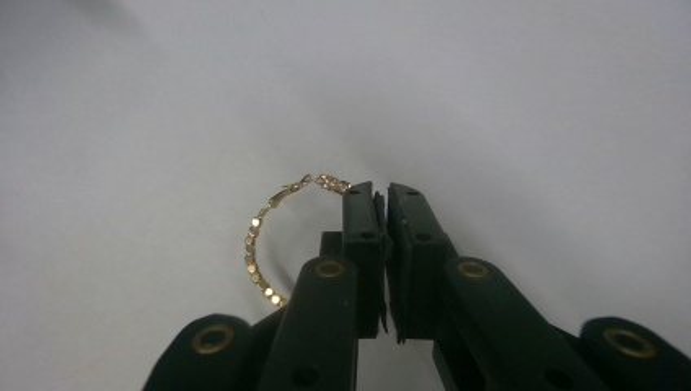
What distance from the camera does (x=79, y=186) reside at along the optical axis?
0.136 metres

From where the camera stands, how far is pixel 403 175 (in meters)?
0.139

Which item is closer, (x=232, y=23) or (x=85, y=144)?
(x=85, y=144)

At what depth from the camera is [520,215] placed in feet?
0.433

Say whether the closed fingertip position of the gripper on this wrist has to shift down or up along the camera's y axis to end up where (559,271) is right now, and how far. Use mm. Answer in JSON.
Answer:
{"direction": "down", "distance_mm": 20}

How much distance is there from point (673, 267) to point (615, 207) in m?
0.026

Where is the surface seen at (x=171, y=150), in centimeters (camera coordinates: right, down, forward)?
(-7.0, -1.8, 14.3)

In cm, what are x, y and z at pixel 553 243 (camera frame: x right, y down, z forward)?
(7.5, 1.8, 12.7)

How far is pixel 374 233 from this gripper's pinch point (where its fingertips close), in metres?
0.033

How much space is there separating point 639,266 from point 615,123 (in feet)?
0.206

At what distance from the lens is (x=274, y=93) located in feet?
0.511

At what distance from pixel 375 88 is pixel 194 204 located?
0.090m

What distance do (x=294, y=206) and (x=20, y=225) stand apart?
0.101 meters

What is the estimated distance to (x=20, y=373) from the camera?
10.9 centimetres

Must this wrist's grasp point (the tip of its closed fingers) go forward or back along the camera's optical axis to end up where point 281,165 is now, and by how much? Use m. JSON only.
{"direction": "forward", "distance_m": 0.028}

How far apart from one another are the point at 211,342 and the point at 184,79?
0.138 meters

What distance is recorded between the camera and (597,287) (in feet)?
0.396

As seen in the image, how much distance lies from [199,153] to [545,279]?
0.137 m

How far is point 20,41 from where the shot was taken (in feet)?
0.552

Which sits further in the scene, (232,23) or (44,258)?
(232,23)

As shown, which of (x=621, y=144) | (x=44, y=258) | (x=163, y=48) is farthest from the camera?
(x=163, y=48)

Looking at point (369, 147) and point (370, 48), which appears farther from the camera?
point (370, 48)

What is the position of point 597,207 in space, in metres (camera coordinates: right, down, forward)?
(0.096, 0.005, 0.133)

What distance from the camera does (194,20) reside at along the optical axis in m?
0.175

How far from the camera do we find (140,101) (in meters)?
0.154

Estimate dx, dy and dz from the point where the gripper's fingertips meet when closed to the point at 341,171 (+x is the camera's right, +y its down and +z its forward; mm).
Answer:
(-10, -16, 27)

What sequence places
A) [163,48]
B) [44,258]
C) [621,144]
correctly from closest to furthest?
[44,258] < [621,144] < [163,48]
